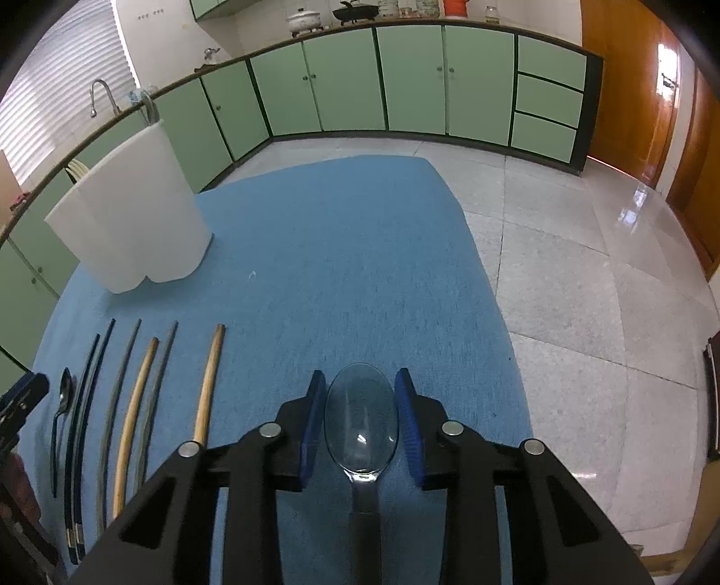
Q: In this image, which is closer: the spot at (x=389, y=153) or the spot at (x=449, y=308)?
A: The closer one is the spot at (x=449, y=308).
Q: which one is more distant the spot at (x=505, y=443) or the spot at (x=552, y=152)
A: The spot at (x=552, y=152).
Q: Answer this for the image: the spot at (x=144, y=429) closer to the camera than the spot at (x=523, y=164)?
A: Yes.
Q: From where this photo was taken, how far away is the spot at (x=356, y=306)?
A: It's roughly 160 millimeters from the lens.
